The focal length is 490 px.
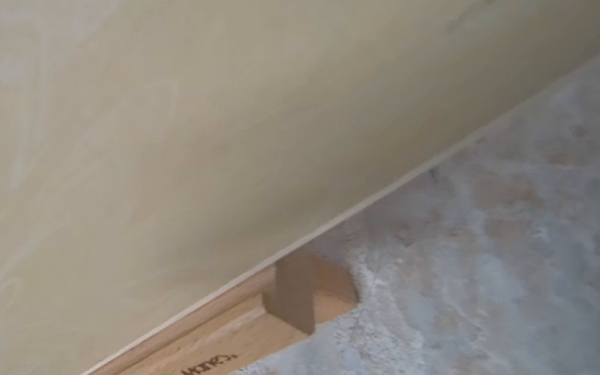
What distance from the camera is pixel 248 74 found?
104 mm

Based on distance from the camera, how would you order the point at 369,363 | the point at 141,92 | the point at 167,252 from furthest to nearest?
the point at 369,363
the point at 167,252
the point at 141,92

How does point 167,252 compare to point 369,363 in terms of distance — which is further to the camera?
point 369,363

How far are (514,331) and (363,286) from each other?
48 mm

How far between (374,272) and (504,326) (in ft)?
0.138

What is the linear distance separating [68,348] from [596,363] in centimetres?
17.4

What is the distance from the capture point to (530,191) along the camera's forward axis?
0.157m

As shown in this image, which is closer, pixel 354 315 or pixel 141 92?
pixel 141 92

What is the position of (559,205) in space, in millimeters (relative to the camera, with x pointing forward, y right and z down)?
(153, 65, 6)

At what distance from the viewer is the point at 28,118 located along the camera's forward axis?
10.4 centimetres

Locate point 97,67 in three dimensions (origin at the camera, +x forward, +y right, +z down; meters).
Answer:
(0.097, -0.043, -0.023)

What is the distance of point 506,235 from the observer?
15.9 centimetres

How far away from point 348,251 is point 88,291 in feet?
0.314

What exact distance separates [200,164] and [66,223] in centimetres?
4.7

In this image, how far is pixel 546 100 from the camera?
0.159 meters

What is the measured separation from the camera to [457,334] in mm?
163

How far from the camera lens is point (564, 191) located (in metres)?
0.152

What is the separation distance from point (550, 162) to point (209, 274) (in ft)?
0.322

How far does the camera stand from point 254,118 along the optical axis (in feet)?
0.367

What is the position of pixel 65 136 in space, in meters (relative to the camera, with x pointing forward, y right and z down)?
(0.109, -0.056, -0.012)

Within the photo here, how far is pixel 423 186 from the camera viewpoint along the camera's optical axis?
0.576 feet

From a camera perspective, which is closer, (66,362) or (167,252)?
(167,252)

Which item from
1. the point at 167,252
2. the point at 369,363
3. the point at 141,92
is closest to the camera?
the point at 141,92
